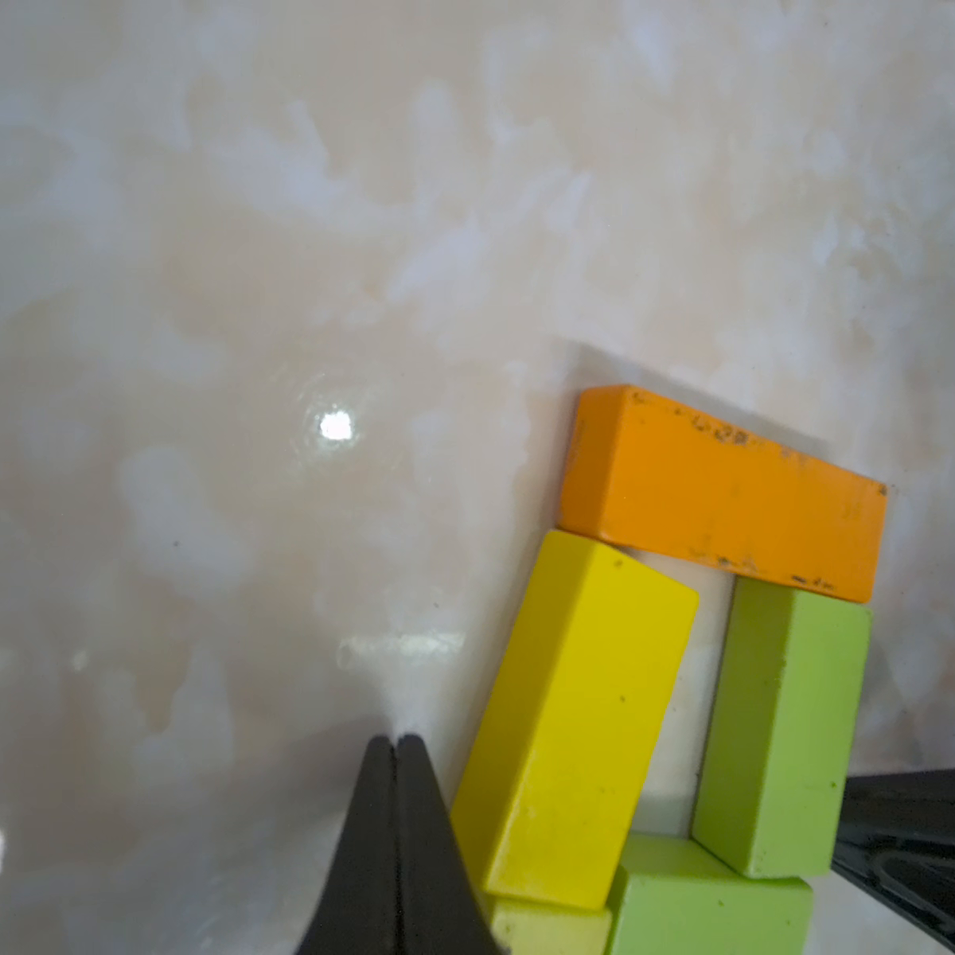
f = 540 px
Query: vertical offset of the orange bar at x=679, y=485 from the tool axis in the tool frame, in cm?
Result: up by 3.7 centimeters
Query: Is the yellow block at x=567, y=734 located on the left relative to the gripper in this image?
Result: no
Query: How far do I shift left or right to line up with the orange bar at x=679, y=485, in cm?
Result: right by 5.5 centimeters
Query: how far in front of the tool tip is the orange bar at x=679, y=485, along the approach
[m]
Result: 0.030 meters
